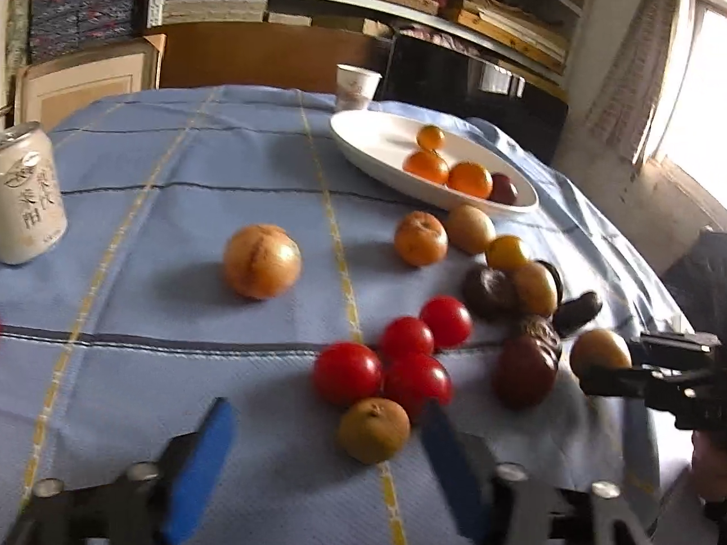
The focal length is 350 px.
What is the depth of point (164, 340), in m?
0.165
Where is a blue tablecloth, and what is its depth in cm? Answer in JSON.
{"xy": [219, 172], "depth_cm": 29.2}
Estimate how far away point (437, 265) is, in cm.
25.0
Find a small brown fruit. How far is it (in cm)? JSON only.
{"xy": [373, 429], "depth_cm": 12.8}
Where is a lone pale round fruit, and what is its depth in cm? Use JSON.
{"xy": [262, 268], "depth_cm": 17.8}
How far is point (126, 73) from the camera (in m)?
0.873
